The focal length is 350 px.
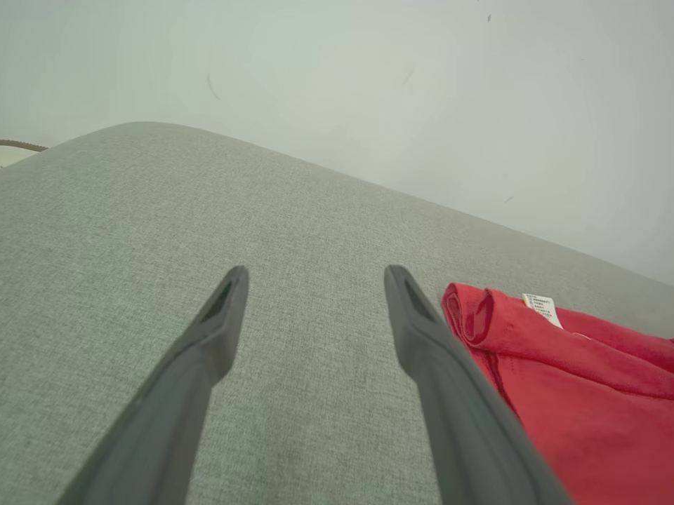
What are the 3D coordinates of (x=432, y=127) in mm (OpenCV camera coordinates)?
(158, -209, 577)

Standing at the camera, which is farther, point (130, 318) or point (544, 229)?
point (544, 229)

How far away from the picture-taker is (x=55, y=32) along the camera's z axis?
512 millimetres

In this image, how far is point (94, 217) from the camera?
22.9cm

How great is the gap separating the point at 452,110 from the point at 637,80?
0.924ft

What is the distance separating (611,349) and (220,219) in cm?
29.9

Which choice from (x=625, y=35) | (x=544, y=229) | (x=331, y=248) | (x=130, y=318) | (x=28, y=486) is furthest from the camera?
(x=544, y=229)

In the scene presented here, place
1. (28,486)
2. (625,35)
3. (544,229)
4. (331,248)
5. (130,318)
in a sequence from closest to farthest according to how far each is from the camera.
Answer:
1. (28,486)
2. (130,318)
3. (331,248)
4. (625,35)
5. (544,229)

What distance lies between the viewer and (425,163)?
60.9cm

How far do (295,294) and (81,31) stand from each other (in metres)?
0.633

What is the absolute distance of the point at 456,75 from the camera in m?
0.536

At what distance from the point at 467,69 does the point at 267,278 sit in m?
0.495

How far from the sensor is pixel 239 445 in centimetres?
15.2

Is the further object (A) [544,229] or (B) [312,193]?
(A) [544,229]

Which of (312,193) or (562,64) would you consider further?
(562,64)

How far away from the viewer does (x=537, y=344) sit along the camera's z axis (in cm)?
22.6

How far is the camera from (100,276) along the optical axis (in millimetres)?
192

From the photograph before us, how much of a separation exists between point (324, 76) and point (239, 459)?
54.4 cm

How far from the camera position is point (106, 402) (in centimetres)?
14.6

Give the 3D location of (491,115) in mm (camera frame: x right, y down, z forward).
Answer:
(249, -223, 565)

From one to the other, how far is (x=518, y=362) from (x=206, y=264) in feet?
0.689

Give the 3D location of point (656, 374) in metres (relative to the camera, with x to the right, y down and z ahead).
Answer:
(0.227, 0.087, 0.250)

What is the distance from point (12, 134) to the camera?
605 mm
